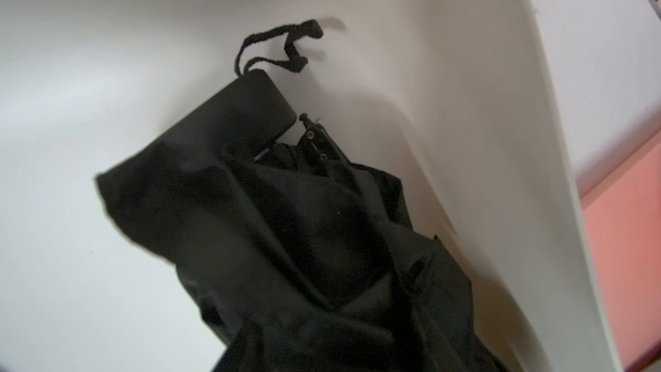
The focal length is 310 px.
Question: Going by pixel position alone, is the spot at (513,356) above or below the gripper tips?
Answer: Below

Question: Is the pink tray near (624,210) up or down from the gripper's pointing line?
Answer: Down

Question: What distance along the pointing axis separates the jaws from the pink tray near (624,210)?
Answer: About 94 mm

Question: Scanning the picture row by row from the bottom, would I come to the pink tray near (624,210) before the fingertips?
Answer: No

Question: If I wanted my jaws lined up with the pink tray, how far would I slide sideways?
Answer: Right by 182 mm

